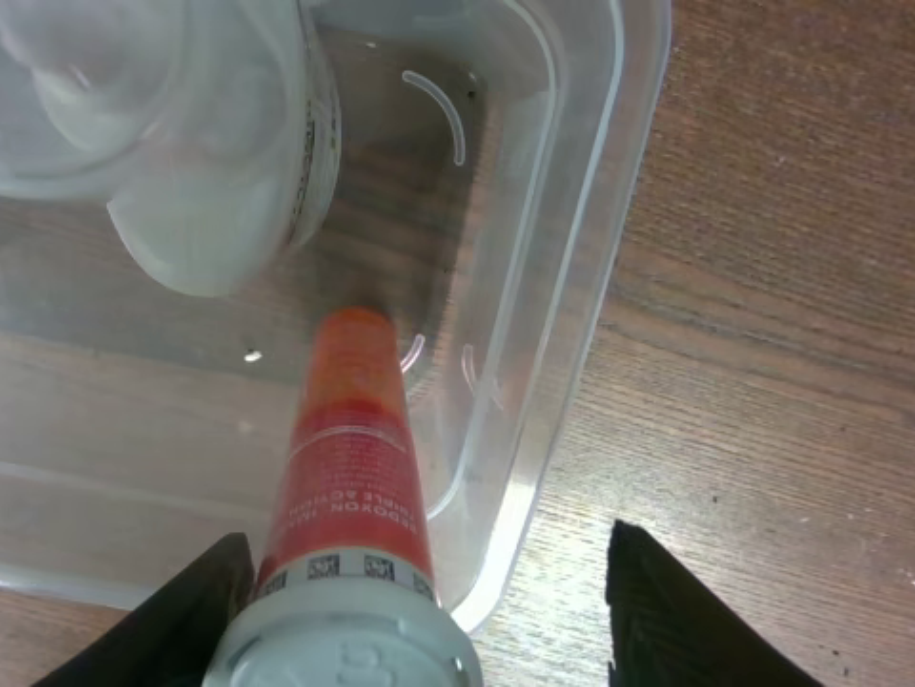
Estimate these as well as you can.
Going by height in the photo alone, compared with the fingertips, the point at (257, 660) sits lower.
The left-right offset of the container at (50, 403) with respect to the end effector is 125 mm left.
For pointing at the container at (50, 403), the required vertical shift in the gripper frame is down.
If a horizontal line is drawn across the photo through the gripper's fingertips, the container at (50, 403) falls above it.
